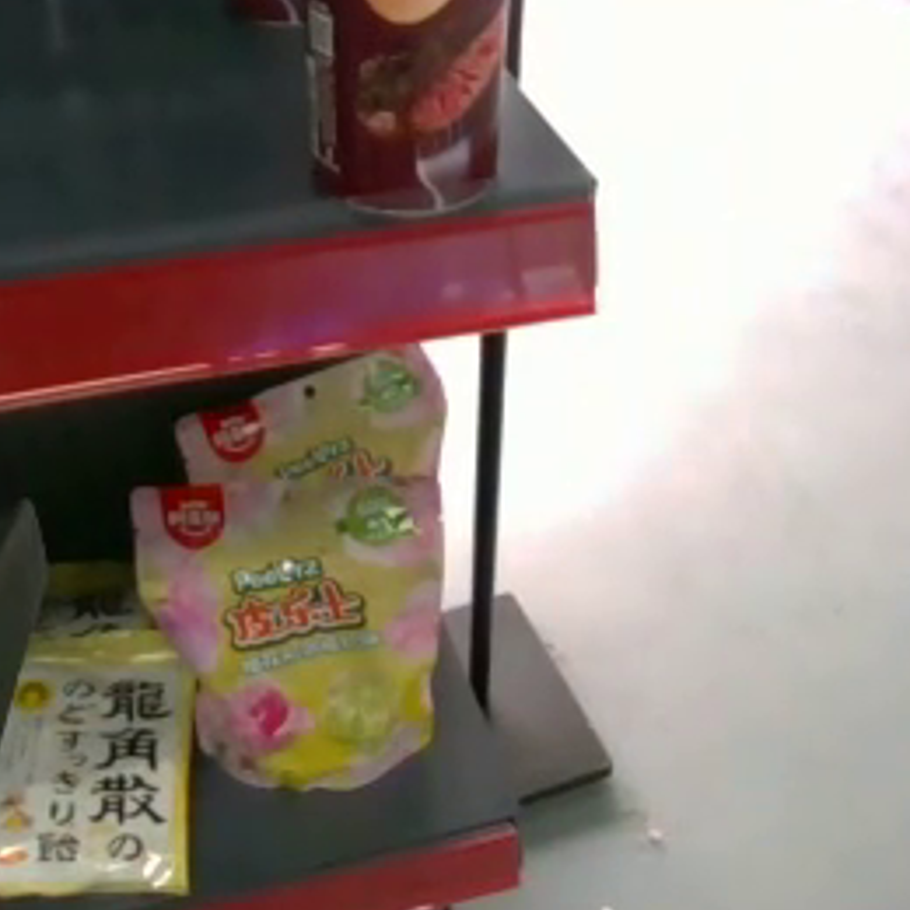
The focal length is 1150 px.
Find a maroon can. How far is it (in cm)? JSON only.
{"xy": [442, 78], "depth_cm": 35.6}
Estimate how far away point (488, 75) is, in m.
0.363
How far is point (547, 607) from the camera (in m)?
1.595
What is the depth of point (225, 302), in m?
0.382
